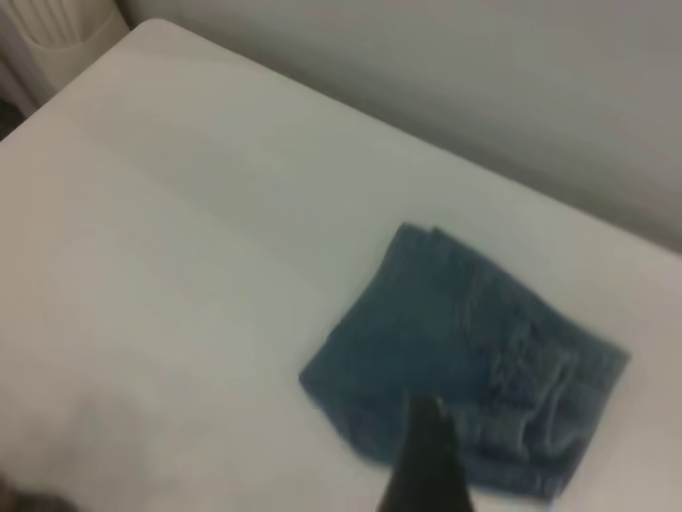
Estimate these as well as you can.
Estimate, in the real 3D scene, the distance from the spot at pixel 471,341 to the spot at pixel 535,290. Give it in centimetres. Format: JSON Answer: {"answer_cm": 9.9}
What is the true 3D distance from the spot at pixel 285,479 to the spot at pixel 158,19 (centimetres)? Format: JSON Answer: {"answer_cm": 73.5}
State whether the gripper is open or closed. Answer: The gripper appears to be open.
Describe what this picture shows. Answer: A crumpled piece of dark blue cloth lies on a white tabletop beside a pale wall, with blurry dark shapes at the bottom edge of the view.
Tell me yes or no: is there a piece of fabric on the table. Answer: Yes, there is a piece of fabric on the table.
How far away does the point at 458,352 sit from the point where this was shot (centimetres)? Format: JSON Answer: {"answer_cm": 64.9}
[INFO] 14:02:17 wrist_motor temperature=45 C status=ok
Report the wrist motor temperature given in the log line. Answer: The wrist motor temperature is 45 C.
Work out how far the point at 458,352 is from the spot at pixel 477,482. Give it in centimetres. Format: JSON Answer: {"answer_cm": 57.0}
